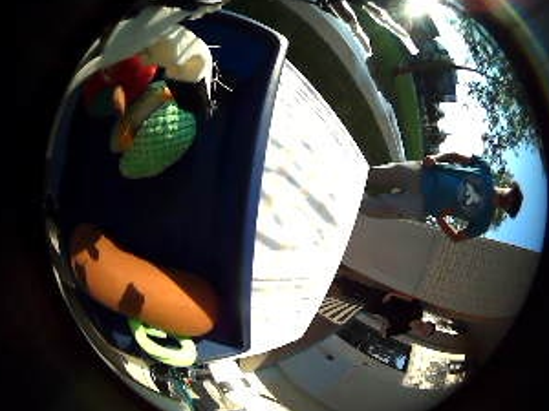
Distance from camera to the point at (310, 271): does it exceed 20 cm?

Yes.

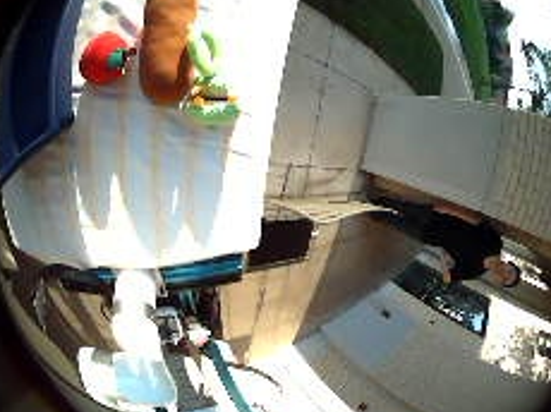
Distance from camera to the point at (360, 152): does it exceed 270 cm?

No.

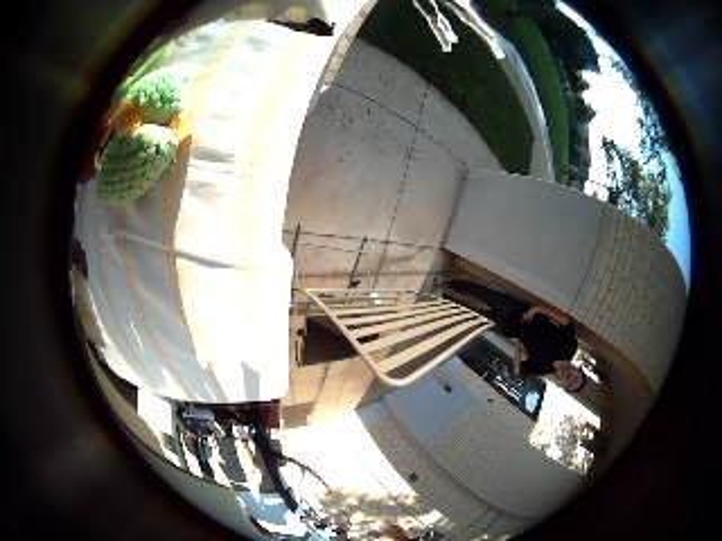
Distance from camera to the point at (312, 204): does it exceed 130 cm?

No.

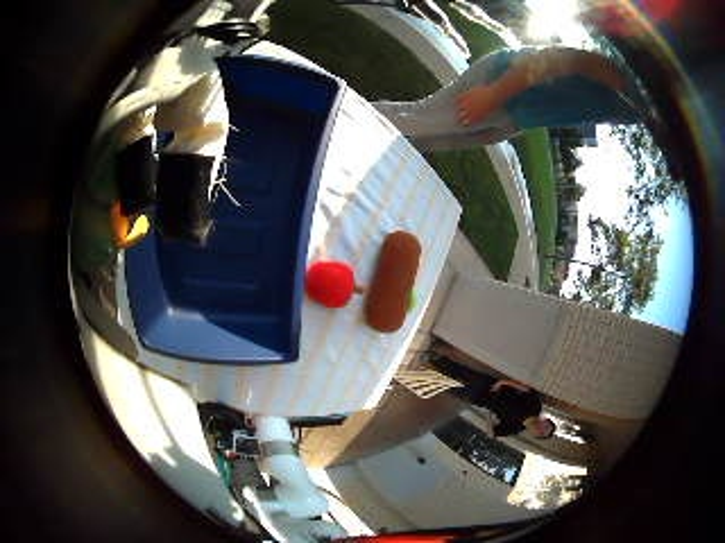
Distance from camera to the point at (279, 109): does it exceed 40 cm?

No.

